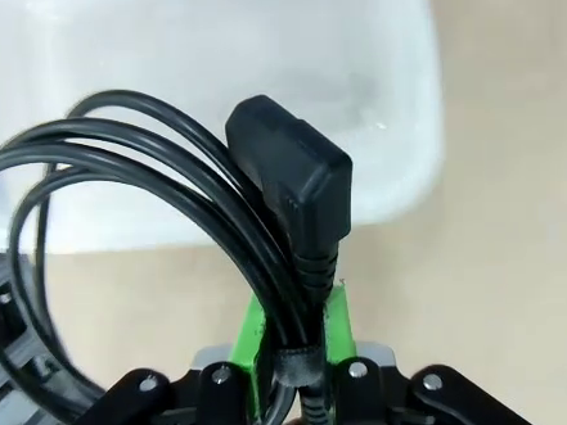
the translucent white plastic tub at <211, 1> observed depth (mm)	309
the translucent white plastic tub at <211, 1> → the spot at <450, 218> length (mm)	238
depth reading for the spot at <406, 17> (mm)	196
